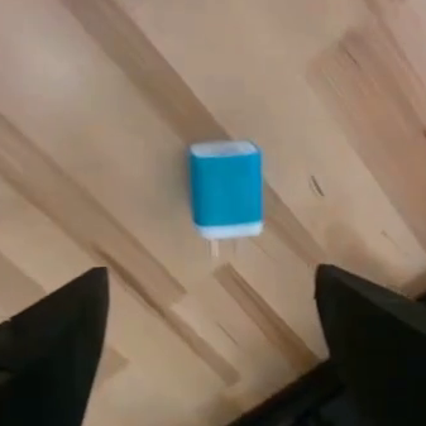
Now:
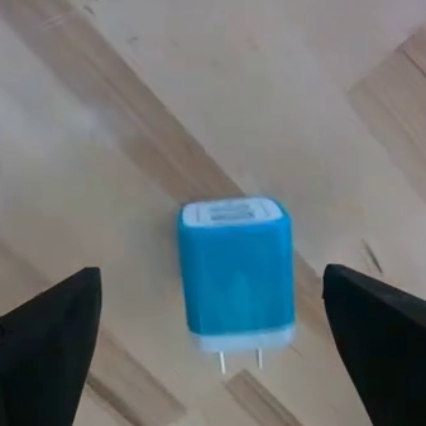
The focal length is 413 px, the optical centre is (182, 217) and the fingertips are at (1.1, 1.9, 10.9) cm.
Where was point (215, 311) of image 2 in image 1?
[212, 211]
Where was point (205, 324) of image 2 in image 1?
[204, 218]
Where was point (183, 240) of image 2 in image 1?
[193, 166]
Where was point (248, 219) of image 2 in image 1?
[234, 153]
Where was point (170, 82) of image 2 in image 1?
[182, 58]
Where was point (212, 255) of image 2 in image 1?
[212, 175]
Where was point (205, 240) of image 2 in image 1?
[207, 166]
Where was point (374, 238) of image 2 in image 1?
[316, 168]
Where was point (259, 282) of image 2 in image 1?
[240, 193]
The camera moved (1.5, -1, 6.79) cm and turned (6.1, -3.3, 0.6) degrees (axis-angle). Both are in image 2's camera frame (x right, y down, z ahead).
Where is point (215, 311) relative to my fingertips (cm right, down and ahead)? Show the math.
Match in image 1: (212, 211)
Lens distortion: small
With the camera's turn undone = (212, 211) rotated by (-6.1, 3.3, -0.6) degrees = (236, 255)
Disparity in y = 255 - 311 = -56 px
Pixels from centre = 255 - 217 = 38 px
Depth = (focal length × move down - pixels from centre × move ahead) / disparity = (413 × (-1) - 38 × 6.79) / (-56) = (-413 - 258.02) / (-56) = -671.02 / (-56) = 12.0 cm
Right of the camera = (x - centre x) × depth / focal length = (215 - 182) × 12.0 / 413 = 1.0 cm
Down from the camera = (y - centre y) × depth / focal length = (311 - 217) × 12.0 / 413 = 2.7 cm
Offset = (right, down, depth) - fingertips = (1.0, 2.7, 12.0) - (1.1, 1.9, 10.9) = (-0.1, 0.8, 1.1) cm
Would the fingertips close on that exact spot? maybe
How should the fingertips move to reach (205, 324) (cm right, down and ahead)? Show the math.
Match in image 1: (204, 218)
Lens distortion: small
With the camera's turn undone = (204, 218) rotated by (-6.1, 3.3, -0.6) degrees = (228, 262)
Disparity in y = 262 - 324 = -62 px
Pixels from centre = 262 - 217 = 45 px
Depth = (focal length × move down - pixels from centre × move ahead) / disparity = (413 × (-1) - 45 × 6.79) / (-62) = (-413 - 305.55) / (-62) = -718.55 / (-62) = 11.6 cm
Right of the camera = (x - centre x) × depth / focal length = (205 - 182) × 11.6 / 413 = 0.6 cm
Down from the camera = (y - centre y) × depth / focal length = (324 - 217) × 11.6 / 413 = 3.0 cm
Offset = (right, down, depth) - fingertips = (0.6, 3.0, 11.6) - (1.1, 1.9, 10.9) = (-0.5, 1.1, 0.7) cm
Would the fingertips close on that exact spot? maybe
